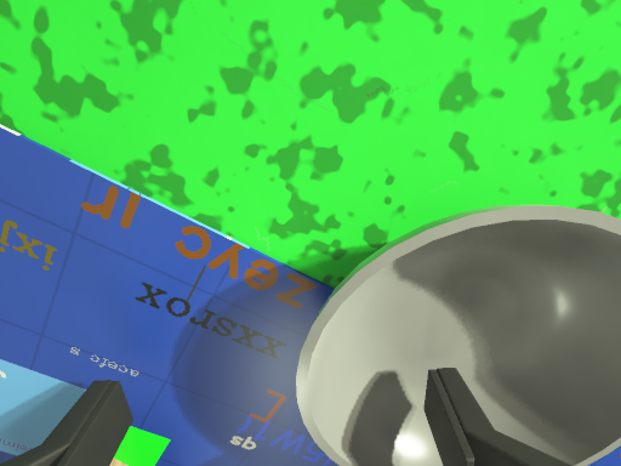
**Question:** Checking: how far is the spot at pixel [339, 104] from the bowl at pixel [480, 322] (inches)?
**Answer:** Approximately 3.3 inches.

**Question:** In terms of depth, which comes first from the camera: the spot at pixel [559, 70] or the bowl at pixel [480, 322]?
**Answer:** The spot at pixel [559, 70].

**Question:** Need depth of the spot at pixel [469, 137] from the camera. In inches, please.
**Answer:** Approximately 3.7 inches.

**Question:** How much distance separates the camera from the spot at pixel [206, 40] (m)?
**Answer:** Approximately 0.084 meters.

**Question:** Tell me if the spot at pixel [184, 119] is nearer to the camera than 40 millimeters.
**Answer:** No.

